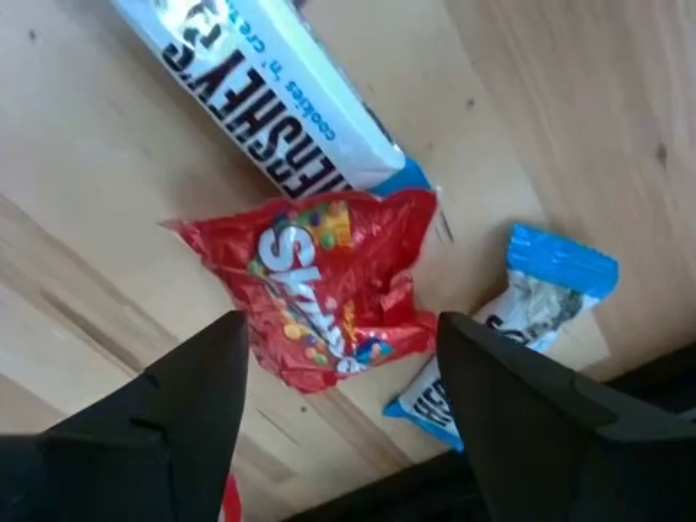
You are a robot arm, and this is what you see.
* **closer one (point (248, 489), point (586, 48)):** point (586, 48)
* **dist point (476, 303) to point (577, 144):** 5.5 centimetres
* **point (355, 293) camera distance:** 12.3 centimetres
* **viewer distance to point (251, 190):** 12.4 centimetres
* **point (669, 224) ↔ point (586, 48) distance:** 6.3 centimetres
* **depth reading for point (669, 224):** 14.6 centimetres
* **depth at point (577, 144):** 12.8 centimetres
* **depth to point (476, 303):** 15.5 centimetres
